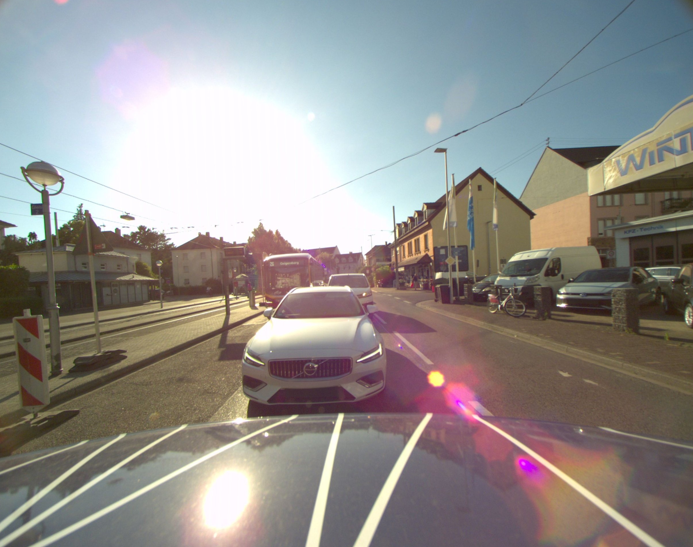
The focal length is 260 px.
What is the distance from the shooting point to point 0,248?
1201 inches

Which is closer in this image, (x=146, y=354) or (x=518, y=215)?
(x=146, y=354)

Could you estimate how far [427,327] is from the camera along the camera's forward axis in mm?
8798

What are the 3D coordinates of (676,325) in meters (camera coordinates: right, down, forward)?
(8.67, 1.38, 7.02)

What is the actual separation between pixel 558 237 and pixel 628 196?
32.8 m

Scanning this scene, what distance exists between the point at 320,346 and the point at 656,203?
44.8m

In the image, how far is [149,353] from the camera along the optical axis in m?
6.18

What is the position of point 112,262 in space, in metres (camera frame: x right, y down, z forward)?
(-25.92, -1.24, 28.40)

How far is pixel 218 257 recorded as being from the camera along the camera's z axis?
194 feet

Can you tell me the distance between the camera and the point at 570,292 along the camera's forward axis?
9.06m

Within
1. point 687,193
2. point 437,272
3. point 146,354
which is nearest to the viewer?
point 146,354

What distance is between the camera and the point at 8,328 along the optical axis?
13.4 m

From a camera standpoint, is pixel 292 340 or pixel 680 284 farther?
pixel 680 284

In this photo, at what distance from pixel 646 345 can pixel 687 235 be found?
15.0 m

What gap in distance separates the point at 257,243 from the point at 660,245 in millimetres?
53843

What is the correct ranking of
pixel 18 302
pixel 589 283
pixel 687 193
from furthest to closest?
pixel 18 302 > pixel 589 283 > pixel 687 193

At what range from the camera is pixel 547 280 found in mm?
10535

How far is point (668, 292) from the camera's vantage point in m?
7.53

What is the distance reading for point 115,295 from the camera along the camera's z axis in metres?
26.3

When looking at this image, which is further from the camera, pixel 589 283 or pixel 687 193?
pixel 589 283

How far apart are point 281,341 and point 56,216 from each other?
43432 millimetres

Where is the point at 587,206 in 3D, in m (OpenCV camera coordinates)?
(27.07, -7.45, 30.32)

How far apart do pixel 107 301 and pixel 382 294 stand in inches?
1066
